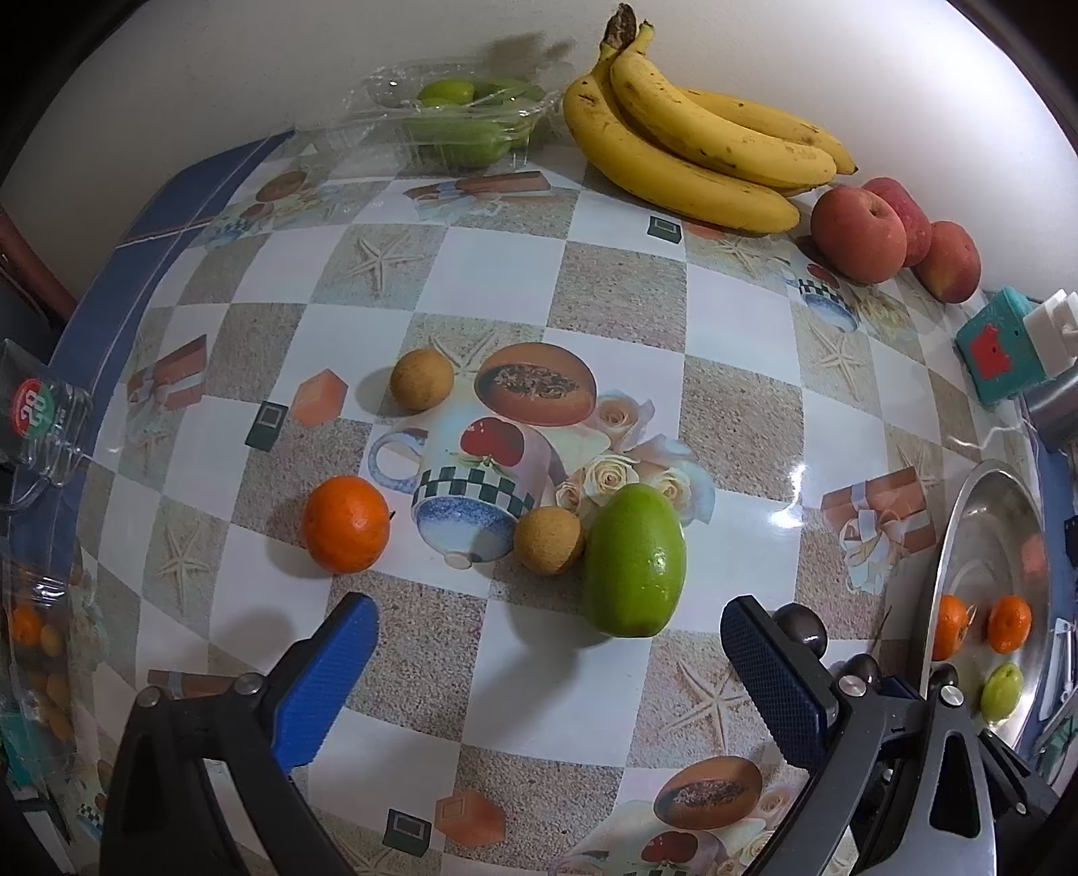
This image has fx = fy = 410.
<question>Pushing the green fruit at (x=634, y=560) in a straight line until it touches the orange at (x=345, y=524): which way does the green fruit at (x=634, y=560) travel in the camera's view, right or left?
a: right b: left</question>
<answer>b</answer>
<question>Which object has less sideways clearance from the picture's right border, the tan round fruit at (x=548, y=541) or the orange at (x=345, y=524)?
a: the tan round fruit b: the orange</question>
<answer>a</answer>
